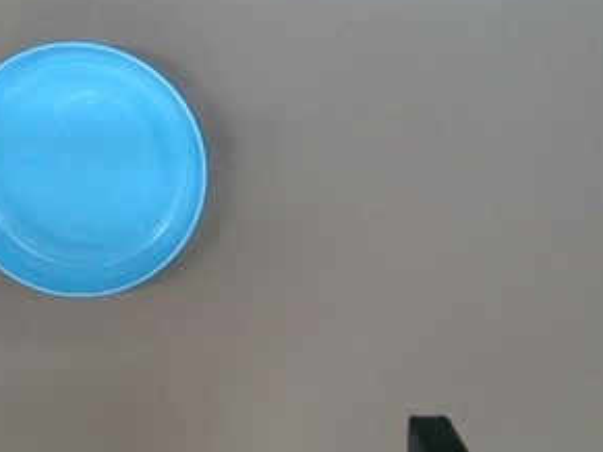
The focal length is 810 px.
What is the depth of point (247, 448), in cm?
67.0
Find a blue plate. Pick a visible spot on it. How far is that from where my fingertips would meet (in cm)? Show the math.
Where the fingertips would meet: at (171, 432), depth ≈ 16.4 cm
Blue plate: at (75, 148), depth ≈ 62.8 cm
Ahead = object depth − fingertip depth = 62.8 − 16.4 = 46.4 cm
Right of the fingertips ≈ -10.6 cm
Down from the fingertips ≈ -5.3 cm
Straight-line distance = √(ahead² + right² + down²) = √(46.4² + (-10.6)² + (-5.3)²) = 47.9 cm
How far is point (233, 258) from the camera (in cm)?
64.3
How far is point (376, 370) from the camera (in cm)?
65.5
